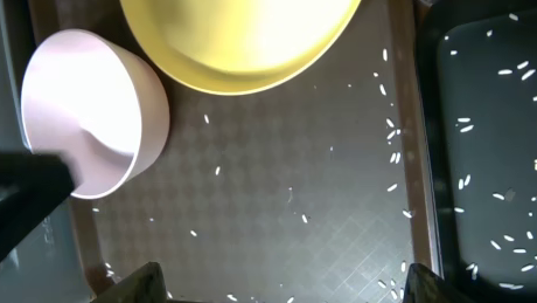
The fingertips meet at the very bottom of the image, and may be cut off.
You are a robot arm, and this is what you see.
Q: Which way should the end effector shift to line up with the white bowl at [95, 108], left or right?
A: left
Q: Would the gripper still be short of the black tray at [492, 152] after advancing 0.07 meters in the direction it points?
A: yes
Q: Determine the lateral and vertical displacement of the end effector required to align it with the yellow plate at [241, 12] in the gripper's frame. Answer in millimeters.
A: left by 28 and up by 54
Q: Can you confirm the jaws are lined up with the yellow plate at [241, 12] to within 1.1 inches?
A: no
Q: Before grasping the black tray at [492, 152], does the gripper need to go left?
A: no
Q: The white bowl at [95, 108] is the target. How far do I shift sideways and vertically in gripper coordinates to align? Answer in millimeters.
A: left by 156 and down by 22
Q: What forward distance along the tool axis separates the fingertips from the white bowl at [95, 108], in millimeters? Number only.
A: 230
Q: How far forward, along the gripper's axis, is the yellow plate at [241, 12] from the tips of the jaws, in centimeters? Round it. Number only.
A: 20
